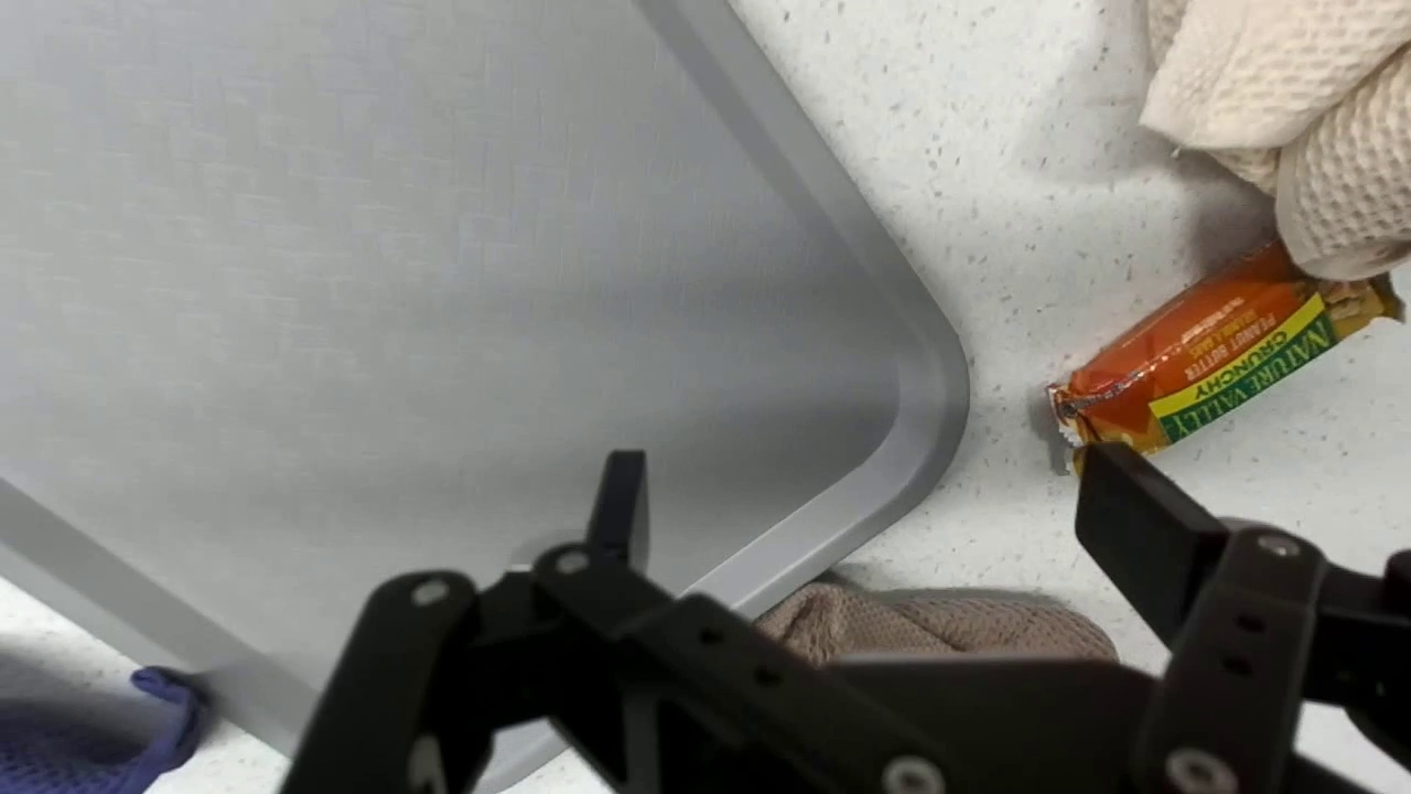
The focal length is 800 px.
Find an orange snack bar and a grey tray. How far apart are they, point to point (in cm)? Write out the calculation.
Orange snack bar: at (1213, 353), depth: about 28.3 cm
Grey tray: at (441, 276), depth: about 26.4 cm
Gap in the image plane: about 26.6 cm
Depth gap = 28.3 - 26.4 = 1.9 cm
Distance = sqrt(gap in the image plane^2 + depth gap^2) = sqrt(26.6^2 + 1.9^2) = 26.7 cm
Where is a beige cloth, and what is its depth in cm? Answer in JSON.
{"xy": [1268, 66], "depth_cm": 20.2}
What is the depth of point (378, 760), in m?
0.078
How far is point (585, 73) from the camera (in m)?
0.244
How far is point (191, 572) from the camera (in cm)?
29.9
